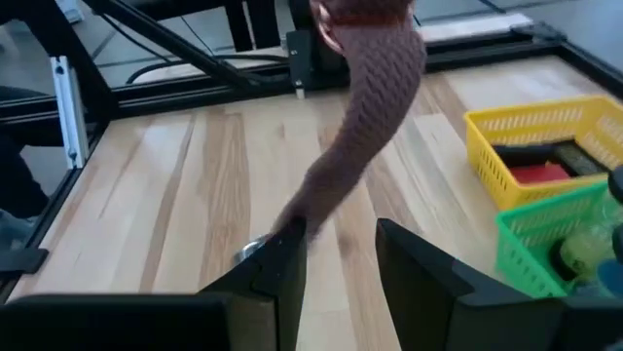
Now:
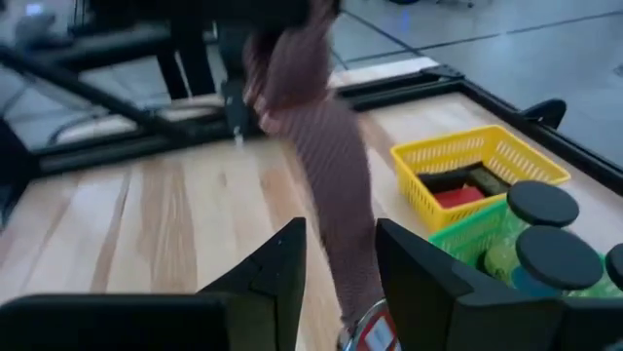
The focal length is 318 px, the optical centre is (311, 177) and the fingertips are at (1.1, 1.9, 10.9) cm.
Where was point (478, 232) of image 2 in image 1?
[558, 216]
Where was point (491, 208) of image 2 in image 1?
[580, 190]
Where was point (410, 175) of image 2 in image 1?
[484, 144]
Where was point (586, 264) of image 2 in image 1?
out of view
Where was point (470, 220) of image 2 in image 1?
[551, 202]
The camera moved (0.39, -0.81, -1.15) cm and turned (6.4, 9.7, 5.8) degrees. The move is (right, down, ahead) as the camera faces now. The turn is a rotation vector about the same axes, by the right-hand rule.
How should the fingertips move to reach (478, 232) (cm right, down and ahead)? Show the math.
Match in image 1: (558, 216)
Lens distortion: small, but the point shifts too little to triangulate reliably
Depth ≈ 29.8 cm
Right of the camera ≈ 15.8 cm
Down from the camera ≈ 5.2 cm
From the fingertips = (right, down, depth) - fingertips = (15.8, 5.2, 29.8) - (1.1, 1.9, 10.9) = (14.7, 3.3, 18.9) cm
Between the fingers? no
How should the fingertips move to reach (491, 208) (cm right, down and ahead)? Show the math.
Match in image 1: (580, 190)
Lens distortion: small, but the point shifts too little to triangulate reliably
Depth ≈ 29.4 cm
Right of the camera ≈ 16.8 cm
Down from the camera ≈ 2.9 cm
From the fingertips = (right, down, depth) - fingertips = (16.8, 2.9, 29.4) - (1.1, 1.9, 10.9) = (15.7, 1.0, 18.5) cm
Between the fingers? no
